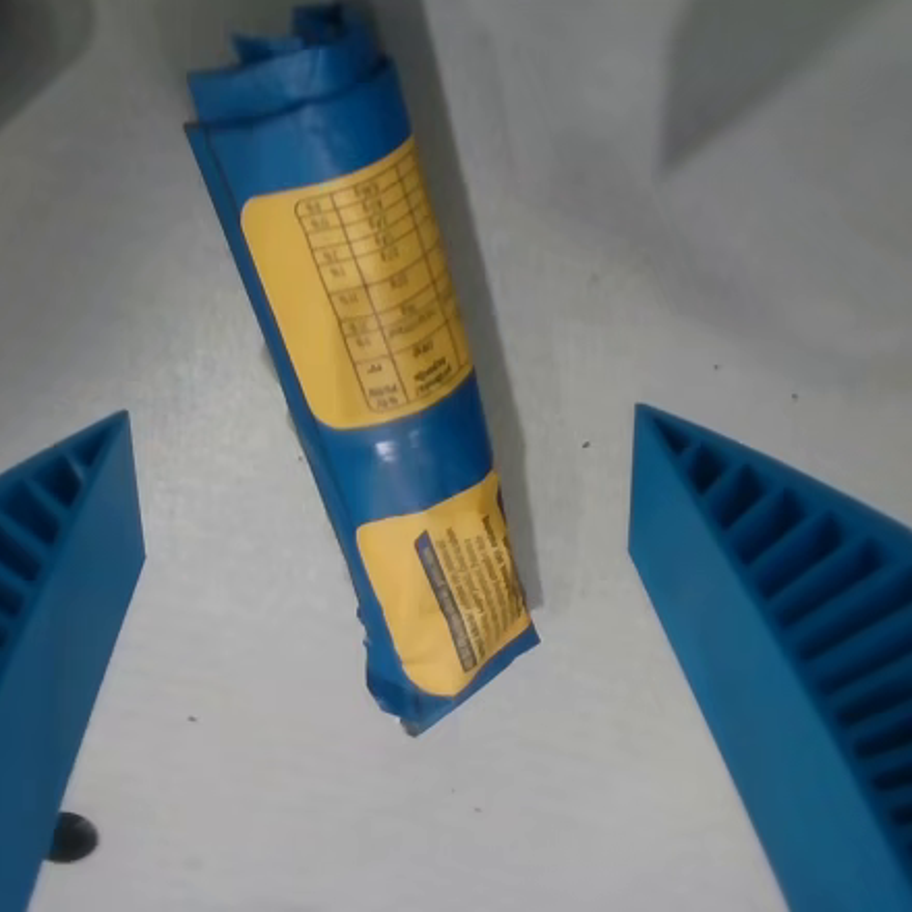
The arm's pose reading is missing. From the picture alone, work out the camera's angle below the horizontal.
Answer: 61 deg
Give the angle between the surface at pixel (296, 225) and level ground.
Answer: 17 deg
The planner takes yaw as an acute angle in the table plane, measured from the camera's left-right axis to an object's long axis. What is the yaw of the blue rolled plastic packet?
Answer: 77 deg
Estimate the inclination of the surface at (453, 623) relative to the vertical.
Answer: 81 deg
